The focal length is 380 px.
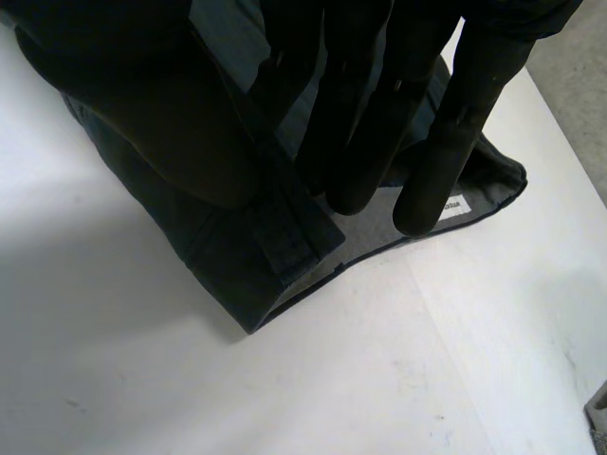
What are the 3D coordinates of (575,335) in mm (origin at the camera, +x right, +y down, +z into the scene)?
(268, 108, 360)

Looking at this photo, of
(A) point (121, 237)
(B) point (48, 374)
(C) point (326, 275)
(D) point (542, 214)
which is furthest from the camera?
(D) point (542, 214)

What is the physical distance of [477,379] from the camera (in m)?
0.256

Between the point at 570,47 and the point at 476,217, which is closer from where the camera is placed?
the point at 476,217

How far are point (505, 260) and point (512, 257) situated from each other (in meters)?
0.016

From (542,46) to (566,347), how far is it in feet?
1.721

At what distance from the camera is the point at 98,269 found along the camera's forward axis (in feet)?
0.514

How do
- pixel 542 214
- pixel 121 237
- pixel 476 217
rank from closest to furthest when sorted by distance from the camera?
pixel 121 237 → pixel 476 217 → pixel 542 214

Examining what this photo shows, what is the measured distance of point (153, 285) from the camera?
16.6 cm

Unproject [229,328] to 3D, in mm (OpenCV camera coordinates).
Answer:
(-33, 49, 176)

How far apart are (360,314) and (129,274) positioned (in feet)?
0.421

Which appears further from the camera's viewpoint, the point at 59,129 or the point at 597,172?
the point at 597,172

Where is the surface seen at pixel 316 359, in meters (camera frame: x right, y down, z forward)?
(0.008, 0.070, 0.194)

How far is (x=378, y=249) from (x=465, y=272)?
0.309ft

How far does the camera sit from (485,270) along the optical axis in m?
0.312

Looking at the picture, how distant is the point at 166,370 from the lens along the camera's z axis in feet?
0.512

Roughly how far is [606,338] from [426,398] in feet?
1.009

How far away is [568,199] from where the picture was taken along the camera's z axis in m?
0.505

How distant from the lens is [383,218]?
0.845 feet

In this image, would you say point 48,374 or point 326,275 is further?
point 326,275

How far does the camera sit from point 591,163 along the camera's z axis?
0.607 m

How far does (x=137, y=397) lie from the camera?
0.147 metres
